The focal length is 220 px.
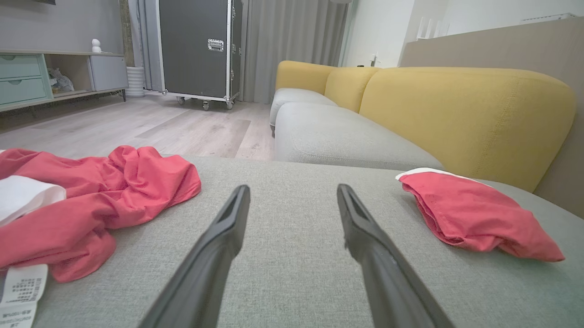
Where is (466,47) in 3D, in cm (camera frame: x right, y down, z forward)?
(95.0, -69.1, 116.9)

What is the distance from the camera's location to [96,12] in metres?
2.317

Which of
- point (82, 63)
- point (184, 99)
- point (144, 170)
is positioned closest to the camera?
point (144, 170)

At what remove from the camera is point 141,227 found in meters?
0.245

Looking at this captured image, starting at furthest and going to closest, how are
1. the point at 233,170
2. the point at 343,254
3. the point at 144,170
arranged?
the point at 233,170 > the point at 144,170 > the point at 343,254

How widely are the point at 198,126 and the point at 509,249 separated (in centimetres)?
207.9

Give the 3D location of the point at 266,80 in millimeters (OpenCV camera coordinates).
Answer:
(-401, -1481, 3527)

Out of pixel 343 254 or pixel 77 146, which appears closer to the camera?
pixel 343 254

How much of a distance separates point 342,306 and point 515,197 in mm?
535

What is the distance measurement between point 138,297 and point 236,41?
3.074 m

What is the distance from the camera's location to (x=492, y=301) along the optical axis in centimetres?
21.3

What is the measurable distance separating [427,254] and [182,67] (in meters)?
2.783

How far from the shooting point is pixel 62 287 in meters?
0.172

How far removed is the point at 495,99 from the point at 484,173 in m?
0.240

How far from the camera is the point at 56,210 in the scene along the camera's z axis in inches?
6.97

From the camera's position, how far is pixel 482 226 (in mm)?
265

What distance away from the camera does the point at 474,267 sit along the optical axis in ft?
0.818

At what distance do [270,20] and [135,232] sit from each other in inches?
147.89

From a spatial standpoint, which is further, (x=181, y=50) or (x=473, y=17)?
(x=181, y=50)

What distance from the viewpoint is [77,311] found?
16.0cm

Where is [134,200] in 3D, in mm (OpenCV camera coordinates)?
(-192, 33, 267)

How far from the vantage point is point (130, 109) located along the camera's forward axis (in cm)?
221.5

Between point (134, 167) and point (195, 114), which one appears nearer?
point (134, 167)
